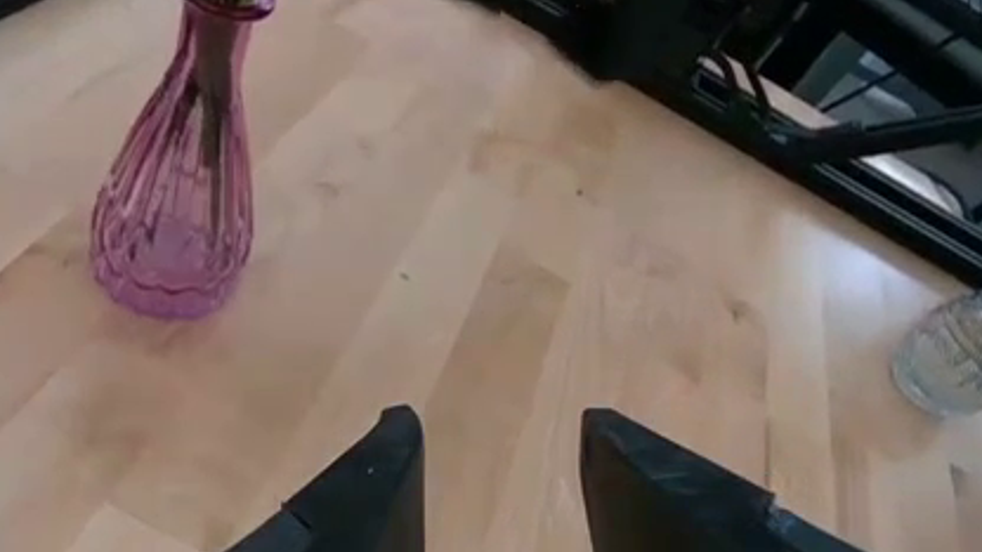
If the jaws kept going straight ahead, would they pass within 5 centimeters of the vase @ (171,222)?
no
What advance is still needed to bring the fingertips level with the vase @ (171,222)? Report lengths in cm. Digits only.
20.2
